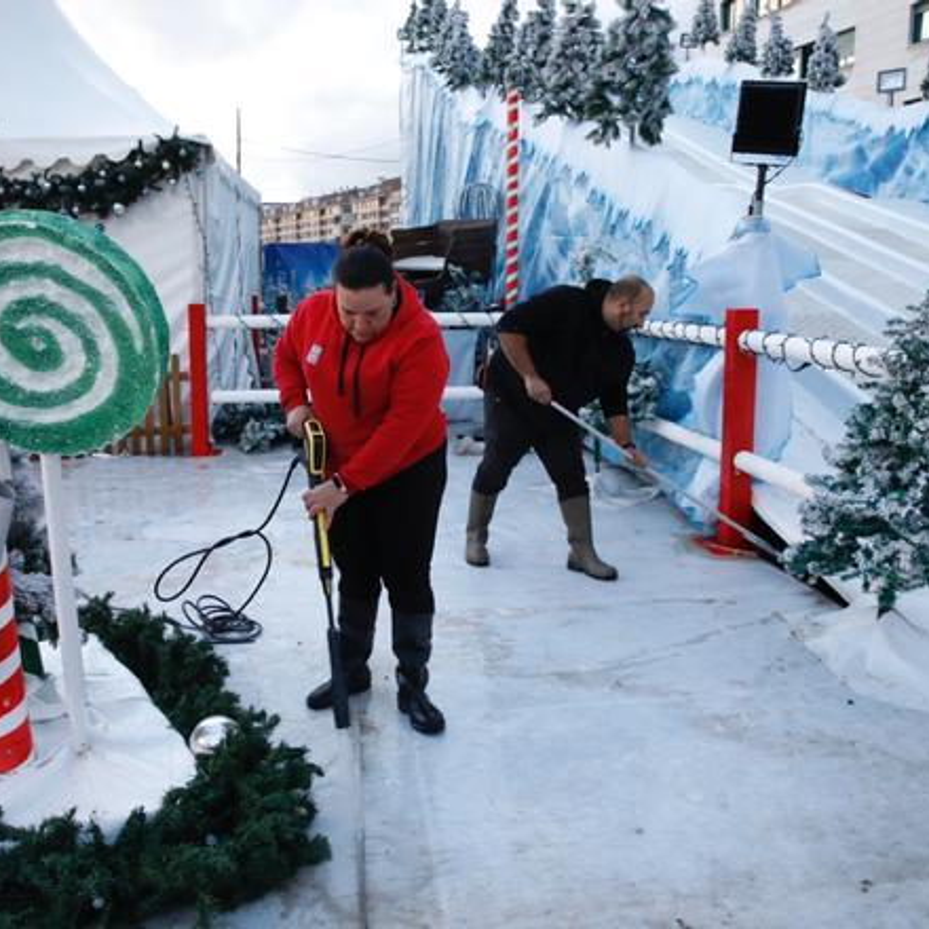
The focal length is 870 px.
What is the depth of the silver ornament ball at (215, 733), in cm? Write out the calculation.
Edges: (227, 716), (193, 755)
Real size ≈ 15.1 cm
Size in pixels = sqrt((227 - 193)^2 + (755 - 716)^2) = 52 px
Depth = focal length * real size / size in pixels = 870 * 15.1 / 52 = 252.6 cm
